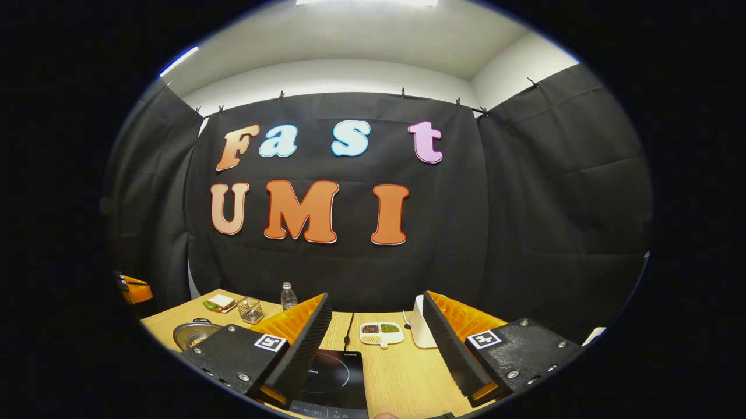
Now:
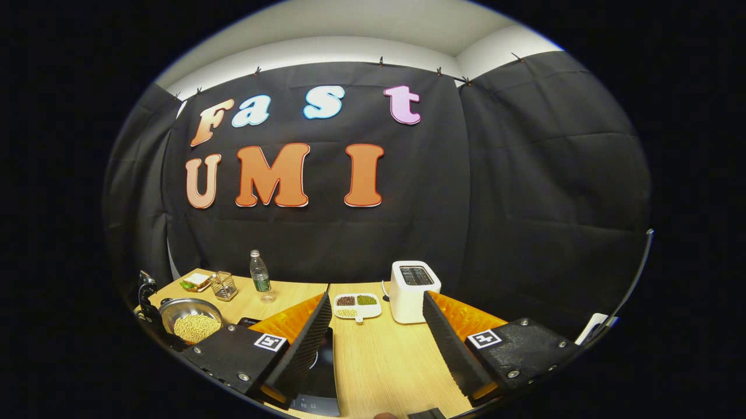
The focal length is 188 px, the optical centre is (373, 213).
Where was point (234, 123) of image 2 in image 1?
[261, 152]
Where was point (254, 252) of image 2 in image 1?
[286, 284]
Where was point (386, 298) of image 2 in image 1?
[407, 326]
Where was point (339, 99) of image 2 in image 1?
[365, 135]
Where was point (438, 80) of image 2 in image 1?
[458, 112]
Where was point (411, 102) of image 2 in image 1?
[434, 139]
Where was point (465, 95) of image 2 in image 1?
[484, 127]
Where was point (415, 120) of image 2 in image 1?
[438, 158]
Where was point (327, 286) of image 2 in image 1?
[352, 315]
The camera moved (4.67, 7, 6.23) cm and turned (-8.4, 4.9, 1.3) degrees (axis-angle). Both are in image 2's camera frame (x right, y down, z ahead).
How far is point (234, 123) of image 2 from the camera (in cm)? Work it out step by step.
In image 1: (261, 152)
Lens distortion: too large to triangulate
Depth by eye ≈ 67.6 cm
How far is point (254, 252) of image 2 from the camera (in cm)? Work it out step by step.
In image 1: (286, 284)
Lens distortion: too large to triangulate
Depth by eye ≈ 58.1 cm
